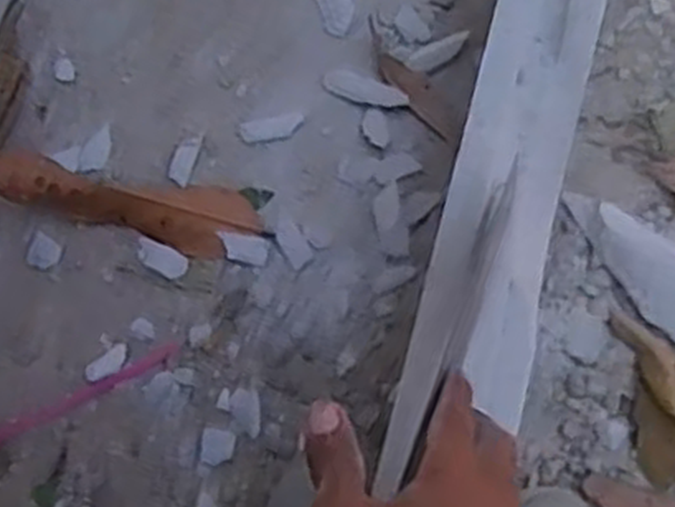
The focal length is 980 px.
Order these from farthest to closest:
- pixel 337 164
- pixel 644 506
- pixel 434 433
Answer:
pixel 337 164 > pixel 644 506 > pixel 434 433

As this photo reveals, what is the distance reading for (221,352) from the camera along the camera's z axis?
781mm

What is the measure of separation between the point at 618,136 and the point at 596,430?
10.54 inches

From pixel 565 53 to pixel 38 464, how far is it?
50.4cm

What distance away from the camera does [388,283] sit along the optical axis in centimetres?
81.0

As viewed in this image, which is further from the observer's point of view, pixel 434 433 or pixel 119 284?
pixel 119 284

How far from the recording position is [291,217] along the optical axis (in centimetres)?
82.5

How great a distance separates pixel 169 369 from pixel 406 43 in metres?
0.364

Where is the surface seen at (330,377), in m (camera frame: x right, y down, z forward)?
(-0.006, 0.099, 0.786)

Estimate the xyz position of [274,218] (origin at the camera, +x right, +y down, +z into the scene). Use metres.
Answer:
(-0.053, -0.029, 0.823)

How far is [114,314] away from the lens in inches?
31.43

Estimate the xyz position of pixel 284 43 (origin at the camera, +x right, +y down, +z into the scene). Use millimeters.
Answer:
(-49, -192, 895)

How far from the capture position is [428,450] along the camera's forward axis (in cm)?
46.0

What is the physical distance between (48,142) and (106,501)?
1.036 feet

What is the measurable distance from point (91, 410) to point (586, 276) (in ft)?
1.359

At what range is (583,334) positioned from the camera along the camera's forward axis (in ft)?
2.626

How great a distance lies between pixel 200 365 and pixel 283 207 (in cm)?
15.2

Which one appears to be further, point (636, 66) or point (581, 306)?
point (636, 66)

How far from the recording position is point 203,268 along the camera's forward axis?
2.656ft

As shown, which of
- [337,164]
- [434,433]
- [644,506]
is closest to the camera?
[434,433]

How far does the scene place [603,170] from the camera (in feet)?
2.830

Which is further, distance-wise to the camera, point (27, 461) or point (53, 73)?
point (53, 73)

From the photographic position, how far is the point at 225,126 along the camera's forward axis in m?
0.857
